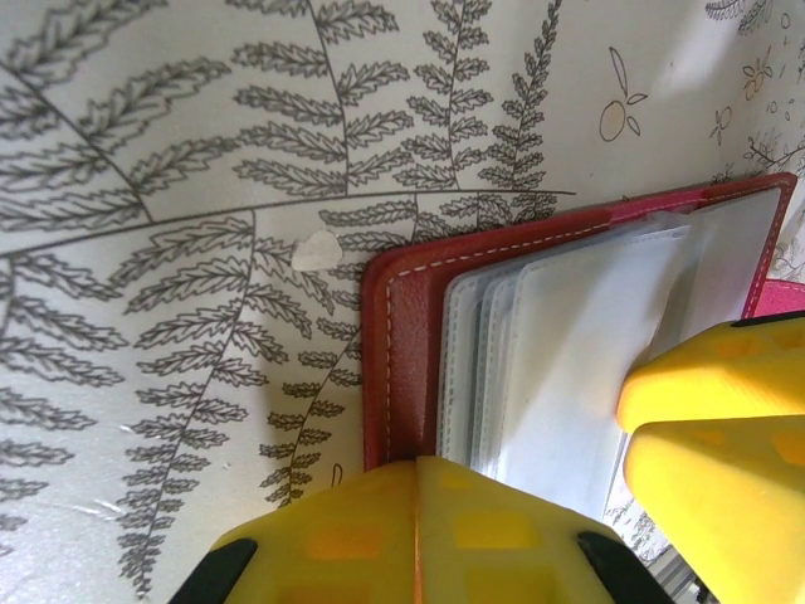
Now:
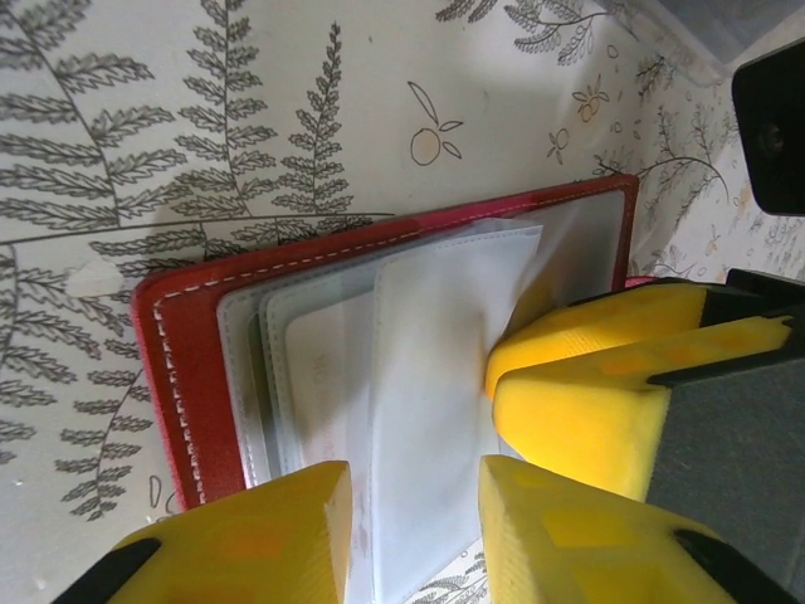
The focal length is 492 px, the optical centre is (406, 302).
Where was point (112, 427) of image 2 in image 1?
[311, 411]
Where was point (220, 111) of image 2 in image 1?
[449, 71]
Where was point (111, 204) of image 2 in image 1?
[343, 169]
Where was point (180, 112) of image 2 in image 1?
[415, 70]
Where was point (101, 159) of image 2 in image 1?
[341, 118]
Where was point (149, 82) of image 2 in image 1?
[393, 34]
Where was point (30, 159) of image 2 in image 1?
[282, 116]
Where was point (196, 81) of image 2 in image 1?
[434, 35]
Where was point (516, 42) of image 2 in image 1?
[707, 6]
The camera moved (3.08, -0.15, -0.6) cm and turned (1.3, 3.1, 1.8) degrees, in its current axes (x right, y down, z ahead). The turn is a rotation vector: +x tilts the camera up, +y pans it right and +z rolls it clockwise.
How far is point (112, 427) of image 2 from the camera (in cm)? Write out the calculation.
Same point in image 1: (311, 411)
Lens distortion: small
Without the rotation = (311, 411) rotated by (-1.3, -3.1, -1.8) degrees = (286, 428)
Parallax in x = 286 - 112 = 174 px
Pixels from centre = 286 - 406 = -120 px
Depth = (focal length * move right - pixels from centre * move ahead) / parallax = (492 * 3.08 - (-120) * (-0.6)) / 174 = (1515.36 - 72) / 174 = 1443.36 / 174 = 8.3 cm
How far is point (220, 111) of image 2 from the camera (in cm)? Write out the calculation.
Same point in image 1: (449, 71)
Lens distortion: small
Without the rotation = (449, 71) rotated by (-1.3, -3.1, -1.8) degrees = (415, 84)
Parallax in x = 415 - 220 = 195 px
Pixels from centre = 415 - 406 = 9 px
Depth = (focal length * move right - pixels from centre * move ahead) / parallax = (492 * 3.08 - 9 * (-0.6)) / 195 = (1515.36 - (-5.4)) / 195 = 1520.76 / 195 = 7.8 cm
